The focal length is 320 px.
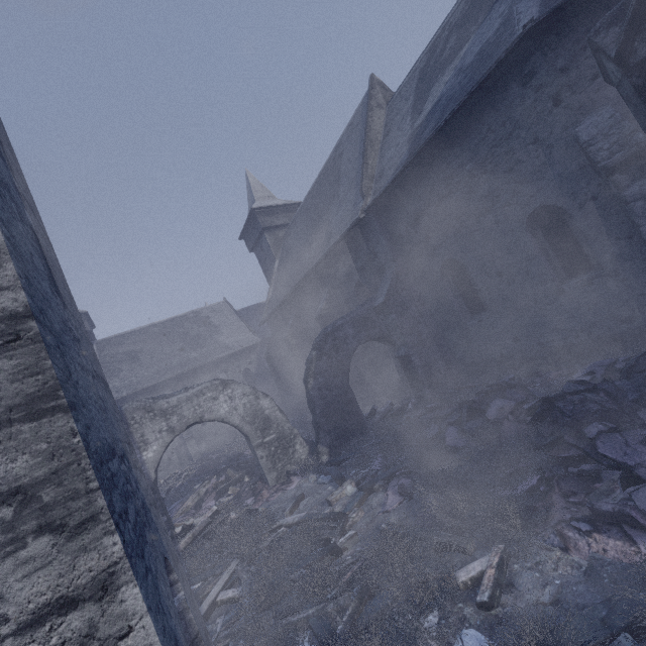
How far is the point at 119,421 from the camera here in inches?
171

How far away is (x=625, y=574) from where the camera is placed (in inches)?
112

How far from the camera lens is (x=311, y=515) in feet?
22.7

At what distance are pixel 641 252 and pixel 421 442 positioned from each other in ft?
19.9

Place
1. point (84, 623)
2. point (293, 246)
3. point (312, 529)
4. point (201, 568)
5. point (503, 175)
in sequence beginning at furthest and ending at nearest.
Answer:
point (293, 246) → point (503, 175) → point (201, 568) → point (312, 529) → point (84, 623)

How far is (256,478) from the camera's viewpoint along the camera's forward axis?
36.4 ft

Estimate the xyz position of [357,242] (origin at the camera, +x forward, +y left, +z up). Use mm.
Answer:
(12789, -1379, 3177)

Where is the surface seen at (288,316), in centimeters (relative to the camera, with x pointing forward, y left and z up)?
(2008, 216, 41)

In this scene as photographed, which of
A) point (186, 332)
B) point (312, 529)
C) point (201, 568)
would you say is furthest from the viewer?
point (186, 332)

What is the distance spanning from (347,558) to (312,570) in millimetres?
566

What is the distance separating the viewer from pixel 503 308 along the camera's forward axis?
9.30 meters

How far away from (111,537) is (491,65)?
33.2ft

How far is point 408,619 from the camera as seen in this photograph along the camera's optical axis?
3453 millimetres

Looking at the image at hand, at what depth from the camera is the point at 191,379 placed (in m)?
27.4

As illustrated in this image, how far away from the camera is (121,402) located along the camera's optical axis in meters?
24.8

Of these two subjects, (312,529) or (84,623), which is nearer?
(84,623)

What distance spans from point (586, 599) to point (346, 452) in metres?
6.95

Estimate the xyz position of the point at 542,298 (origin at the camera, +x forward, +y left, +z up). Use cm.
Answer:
(838, -570, 64)

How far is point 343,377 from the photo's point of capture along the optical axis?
10883 mm

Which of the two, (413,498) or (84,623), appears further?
(413,498)

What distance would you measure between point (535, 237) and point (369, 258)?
5.61 meters

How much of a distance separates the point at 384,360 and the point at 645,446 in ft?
33.0

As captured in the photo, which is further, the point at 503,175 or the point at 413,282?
the point at 413,282
